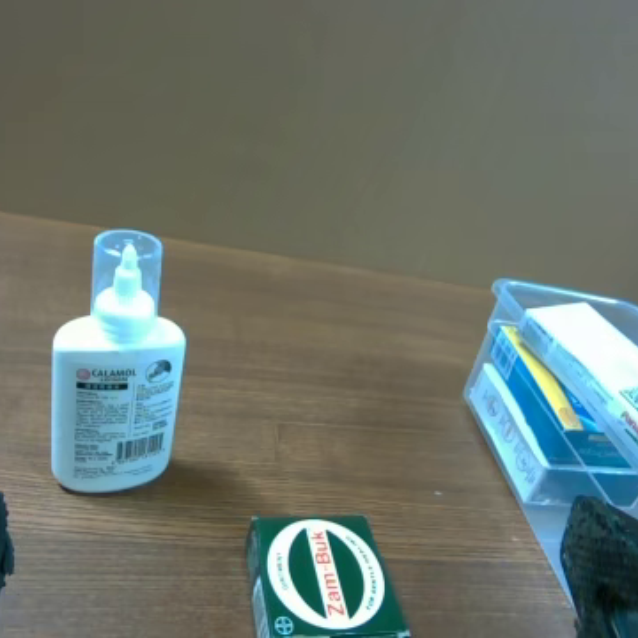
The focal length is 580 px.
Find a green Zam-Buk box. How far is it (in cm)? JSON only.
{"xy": [318, 575], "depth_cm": 26.3}
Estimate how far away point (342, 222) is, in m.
0.622
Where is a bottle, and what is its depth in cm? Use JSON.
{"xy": [117, 346], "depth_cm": 26.2}
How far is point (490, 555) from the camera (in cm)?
33.1
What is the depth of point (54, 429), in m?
0.290
